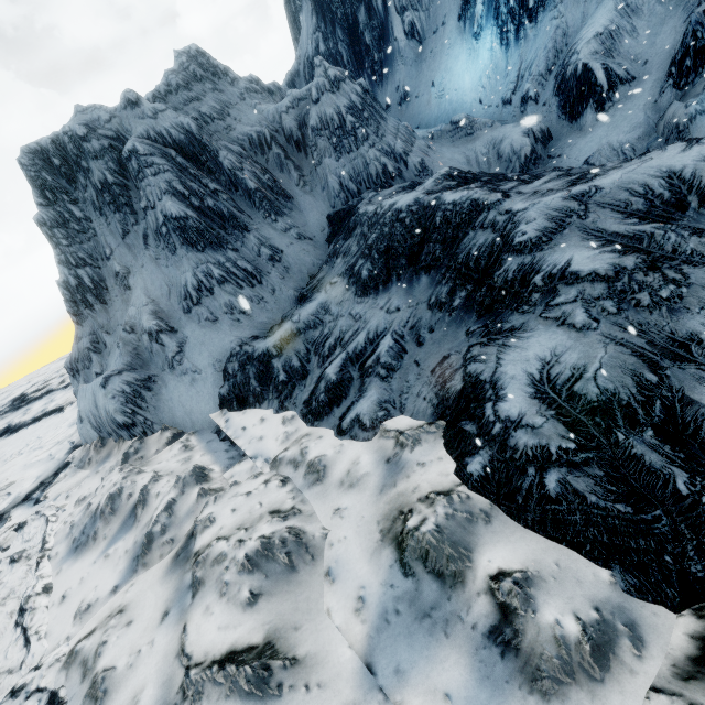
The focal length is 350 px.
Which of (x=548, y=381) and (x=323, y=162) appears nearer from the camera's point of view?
(x=548, y=381)

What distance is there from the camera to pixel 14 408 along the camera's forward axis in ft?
78.7

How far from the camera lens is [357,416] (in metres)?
8.34

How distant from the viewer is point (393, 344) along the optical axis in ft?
29.5

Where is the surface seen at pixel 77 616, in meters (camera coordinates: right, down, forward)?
(-5.85, 5.62, 7.51)

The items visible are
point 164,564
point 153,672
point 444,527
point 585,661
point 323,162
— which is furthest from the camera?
point 323,162

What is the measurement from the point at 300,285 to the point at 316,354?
523 centimetres

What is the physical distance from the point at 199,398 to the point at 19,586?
21.3 ft

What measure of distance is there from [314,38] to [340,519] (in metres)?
34.1

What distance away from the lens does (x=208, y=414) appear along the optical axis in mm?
12375

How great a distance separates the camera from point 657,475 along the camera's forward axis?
14.8ft

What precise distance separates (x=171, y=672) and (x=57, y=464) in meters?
12.7

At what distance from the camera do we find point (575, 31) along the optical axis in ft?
50.9

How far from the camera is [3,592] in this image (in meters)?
9.08

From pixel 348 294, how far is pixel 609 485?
8.46 meters

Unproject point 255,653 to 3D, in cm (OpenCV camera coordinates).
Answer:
(-142, 440, 514)

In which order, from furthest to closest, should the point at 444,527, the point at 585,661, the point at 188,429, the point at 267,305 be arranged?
the point at 267,305 → the point at 188,429 → the point at 444,527 → the point at 585,661

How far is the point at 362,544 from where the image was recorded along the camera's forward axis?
6.18 metres

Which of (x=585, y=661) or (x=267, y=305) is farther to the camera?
(x=267, y=305)

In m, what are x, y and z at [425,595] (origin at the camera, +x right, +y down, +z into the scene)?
(1.06, 3.50, 5.09)

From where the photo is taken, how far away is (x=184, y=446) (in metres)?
11.3

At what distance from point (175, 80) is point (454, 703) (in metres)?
23.9

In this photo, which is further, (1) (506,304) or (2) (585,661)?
(1) (506,304)
